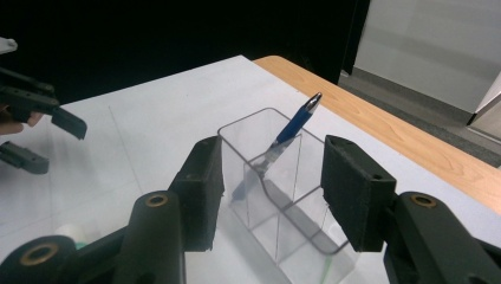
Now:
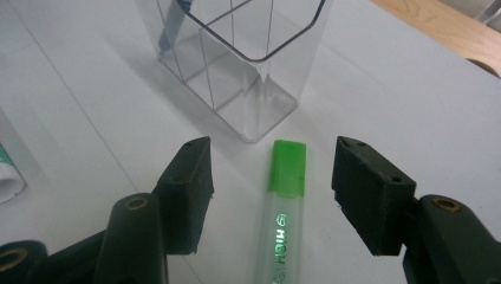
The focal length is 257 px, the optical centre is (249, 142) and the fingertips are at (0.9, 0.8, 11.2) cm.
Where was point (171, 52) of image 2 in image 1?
[245, 203]
